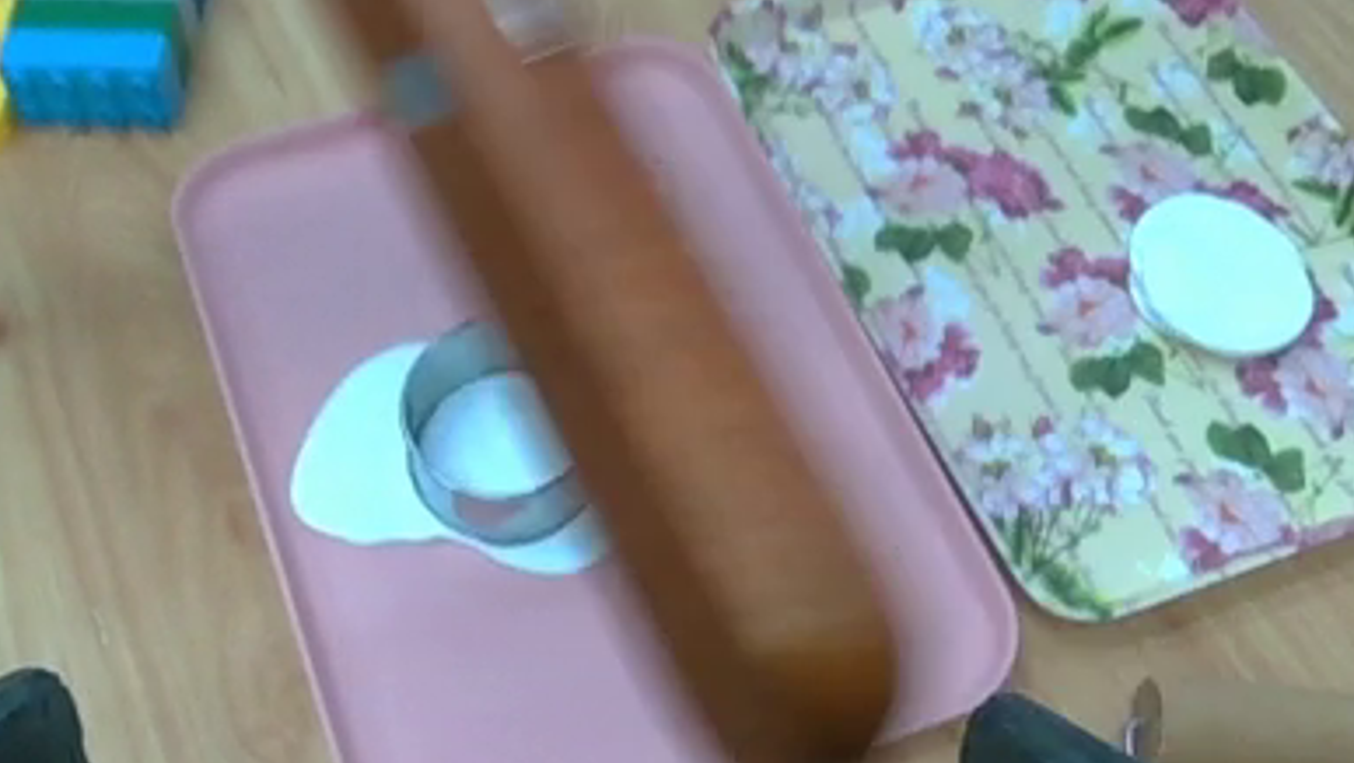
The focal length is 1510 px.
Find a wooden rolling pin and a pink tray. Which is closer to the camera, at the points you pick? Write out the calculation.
Wooden rolling pin: pixel (697, 477), depth ~ 12.3 cm
Pink tray: pixel (523, 747), depth ~ 47.2 cm
Depths: 12.3 < 47.2
Answer: wooden rolling pin
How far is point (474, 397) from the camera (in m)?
0.528
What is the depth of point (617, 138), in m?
0.131
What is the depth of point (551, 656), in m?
0.487
